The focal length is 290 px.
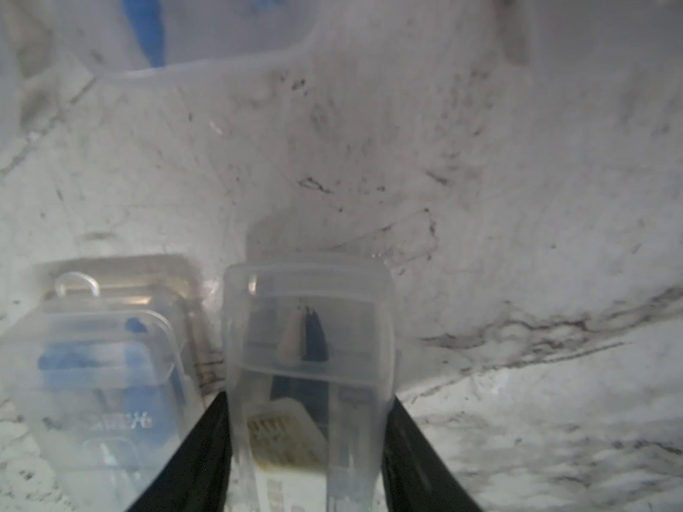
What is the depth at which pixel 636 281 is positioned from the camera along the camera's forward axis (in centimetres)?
9.7

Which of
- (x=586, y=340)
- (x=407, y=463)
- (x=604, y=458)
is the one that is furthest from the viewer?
(x=604, y=458)

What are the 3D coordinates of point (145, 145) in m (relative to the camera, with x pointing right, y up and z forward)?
(-0.045, 0.023, 0.059)

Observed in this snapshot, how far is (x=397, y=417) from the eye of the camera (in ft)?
0.28

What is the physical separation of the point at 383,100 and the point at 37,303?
0.337 feet

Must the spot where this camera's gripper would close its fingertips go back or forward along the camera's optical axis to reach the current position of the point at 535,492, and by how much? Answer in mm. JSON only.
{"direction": "forward", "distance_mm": 45}

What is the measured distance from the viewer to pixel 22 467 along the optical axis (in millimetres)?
93

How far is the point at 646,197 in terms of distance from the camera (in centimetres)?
8.6

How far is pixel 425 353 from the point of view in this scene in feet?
0.32

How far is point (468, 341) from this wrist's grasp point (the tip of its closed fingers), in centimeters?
5.6

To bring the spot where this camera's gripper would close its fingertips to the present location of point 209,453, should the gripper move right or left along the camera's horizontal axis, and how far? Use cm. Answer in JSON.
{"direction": "left", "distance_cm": 2.5}

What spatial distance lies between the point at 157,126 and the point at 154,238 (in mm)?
26

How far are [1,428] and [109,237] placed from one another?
84mm

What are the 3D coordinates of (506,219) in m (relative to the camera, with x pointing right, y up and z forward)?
(0.043, 0.009, 0.082)

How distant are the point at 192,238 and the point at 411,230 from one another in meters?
0.06

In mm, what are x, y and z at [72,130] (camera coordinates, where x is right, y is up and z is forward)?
(-59, 26, 56)

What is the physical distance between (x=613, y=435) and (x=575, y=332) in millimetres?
60

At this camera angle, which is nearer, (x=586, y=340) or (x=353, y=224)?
(x=353, y=224)

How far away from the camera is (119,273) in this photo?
0.07 meters

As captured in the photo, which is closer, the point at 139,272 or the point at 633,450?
the point at 139,272

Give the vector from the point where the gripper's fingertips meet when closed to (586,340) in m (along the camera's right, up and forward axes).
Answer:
(0.090, 0.023, 0.009)

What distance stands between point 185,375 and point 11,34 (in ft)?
0.27

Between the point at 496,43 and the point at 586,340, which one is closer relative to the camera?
the point at 496,43

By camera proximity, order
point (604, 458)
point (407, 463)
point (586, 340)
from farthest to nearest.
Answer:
point (604, 458) > point (586, 340) > point (407, 463)

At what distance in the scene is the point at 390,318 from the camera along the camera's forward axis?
0.09m

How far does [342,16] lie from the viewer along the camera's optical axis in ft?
0.19

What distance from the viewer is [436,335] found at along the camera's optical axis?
0.09m
